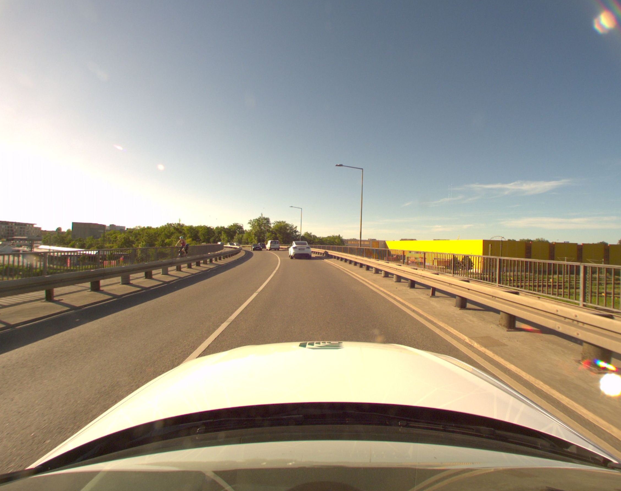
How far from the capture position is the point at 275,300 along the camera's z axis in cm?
710

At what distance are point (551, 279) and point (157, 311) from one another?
30.8 ft

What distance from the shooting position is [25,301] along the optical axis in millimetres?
6673

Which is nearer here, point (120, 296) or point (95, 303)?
point (95, 303)

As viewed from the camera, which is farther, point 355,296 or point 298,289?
point 298,289

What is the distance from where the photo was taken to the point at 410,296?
6.94 m

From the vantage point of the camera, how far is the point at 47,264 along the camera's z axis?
9530 mm

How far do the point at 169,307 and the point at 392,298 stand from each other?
220 inches

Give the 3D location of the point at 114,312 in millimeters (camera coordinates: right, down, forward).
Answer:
(-4357, 1484, 6105)

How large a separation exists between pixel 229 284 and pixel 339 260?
11126mm

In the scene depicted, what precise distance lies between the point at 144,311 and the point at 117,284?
4.22m

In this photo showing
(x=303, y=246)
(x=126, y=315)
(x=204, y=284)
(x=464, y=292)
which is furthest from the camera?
(x=303, y=246)

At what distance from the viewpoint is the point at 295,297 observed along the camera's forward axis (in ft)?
24.1

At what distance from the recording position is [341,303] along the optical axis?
659 centimetres

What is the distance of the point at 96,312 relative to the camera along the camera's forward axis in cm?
615

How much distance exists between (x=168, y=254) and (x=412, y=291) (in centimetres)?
1652

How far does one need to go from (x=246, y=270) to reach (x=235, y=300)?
7494mm

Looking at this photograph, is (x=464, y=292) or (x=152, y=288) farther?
(x=152, y=288)

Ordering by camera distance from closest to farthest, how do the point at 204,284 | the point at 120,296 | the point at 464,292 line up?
1. the point at 464,292
2. the point at 120,296
3. the point at 204,284

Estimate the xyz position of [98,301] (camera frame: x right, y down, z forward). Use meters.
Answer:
(-5.53, 1.45, 7.17)

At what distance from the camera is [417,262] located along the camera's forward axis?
1390 cm

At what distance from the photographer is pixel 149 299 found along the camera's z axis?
296 inches

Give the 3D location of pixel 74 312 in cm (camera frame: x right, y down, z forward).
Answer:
(-526, 148, 614)
